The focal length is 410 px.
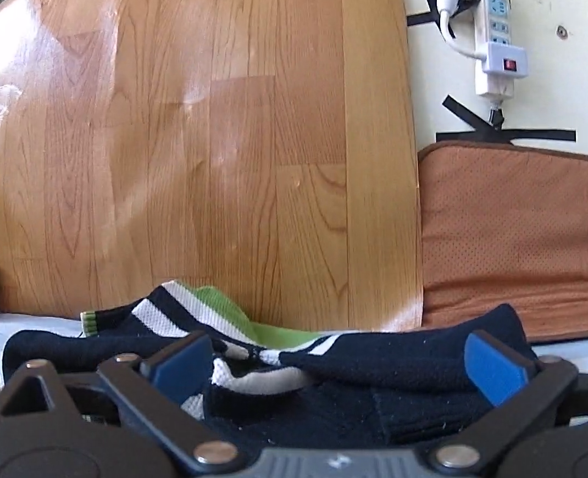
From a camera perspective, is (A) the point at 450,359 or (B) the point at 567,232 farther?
(B) the point at 567,232

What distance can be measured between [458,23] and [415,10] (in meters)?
0.065

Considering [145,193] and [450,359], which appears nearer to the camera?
[450,359]

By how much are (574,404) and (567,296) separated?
0.504 m

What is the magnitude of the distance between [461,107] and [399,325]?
0.991 feet

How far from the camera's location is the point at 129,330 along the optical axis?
35.3 centimetres

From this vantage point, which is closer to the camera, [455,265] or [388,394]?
[388,394]

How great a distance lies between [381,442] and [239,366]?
0.128 meters

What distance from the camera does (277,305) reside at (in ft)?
1.719

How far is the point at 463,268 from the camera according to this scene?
1.607ft

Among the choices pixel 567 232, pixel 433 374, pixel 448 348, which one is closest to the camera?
pixel 433 374

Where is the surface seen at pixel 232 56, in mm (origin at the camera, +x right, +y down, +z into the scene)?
(-87, -242, 502)

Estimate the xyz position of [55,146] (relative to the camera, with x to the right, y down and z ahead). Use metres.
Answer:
(-0.355, -0.134, 0.519)

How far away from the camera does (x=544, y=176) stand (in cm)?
48.0

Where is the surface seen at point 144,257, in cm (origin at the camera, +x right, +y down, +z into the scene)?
(-20.4, 2.5, 52.8)

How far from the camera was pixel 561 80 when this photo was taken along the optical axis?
0.486 metres

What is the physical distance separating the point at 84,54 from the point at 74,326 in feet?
1.294

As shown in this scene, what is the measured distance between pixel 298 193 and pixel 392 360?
0.930ft

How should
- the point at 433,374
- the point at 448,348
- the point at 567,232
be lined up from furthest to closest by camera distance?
the point at 567,232
the point at 448,348
the point at 433,374

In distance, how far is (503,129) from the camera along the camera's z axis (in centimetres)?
49.7

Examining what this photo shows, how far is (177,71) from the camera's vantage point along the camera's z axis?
0.512 meters

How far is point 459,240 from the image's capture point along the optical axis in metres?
0.489

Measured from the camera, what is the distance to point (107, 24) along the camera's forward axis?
20.06 inches
